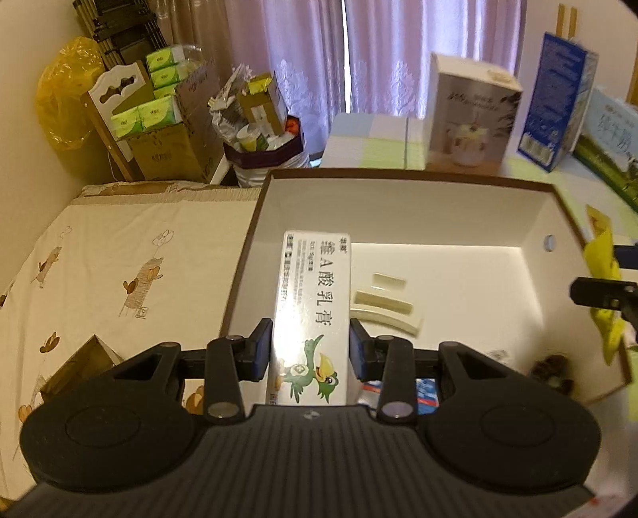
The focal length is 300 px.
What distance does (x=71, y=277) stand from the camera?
0.738m

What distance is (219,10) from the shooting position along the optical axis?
1.036 meters

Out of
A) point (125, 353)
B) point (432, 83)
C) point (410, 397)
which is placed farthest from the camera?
point (125, 353)

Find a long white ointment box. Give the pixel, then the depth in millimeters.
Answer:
[313, 303], 133 millimeters

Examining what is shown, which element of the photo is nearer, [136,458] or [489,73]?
[136,458]

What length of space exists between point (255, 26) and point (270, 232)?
1.340m

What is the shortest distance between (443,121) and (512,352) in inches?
12.64

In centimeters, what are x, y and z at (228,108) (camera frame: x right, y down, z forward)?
(-27.5, -46.7, 86.8)

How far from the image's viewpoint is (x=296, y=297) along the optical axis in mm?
135

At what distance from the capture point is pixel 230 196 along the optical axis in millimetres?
875

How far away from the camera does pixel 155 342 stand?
583 millimetres

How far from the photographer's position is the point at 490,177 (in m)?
0.263

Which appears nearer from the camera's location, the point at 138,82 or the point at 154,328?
the point at 154,328

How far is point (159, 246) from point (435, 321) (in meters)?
0.750

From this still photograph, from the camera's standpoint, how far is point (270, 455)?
0.152ft

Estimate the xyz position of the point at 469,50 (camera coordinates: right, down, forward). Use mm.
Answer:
(699, -894, 956)

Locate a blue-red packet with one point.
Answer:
[427, 393]

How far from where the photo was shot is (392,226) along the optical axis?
0.332 metres

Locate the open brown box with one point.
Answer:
[399,175]

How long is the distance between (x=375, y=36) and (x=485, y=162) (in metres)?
1.050
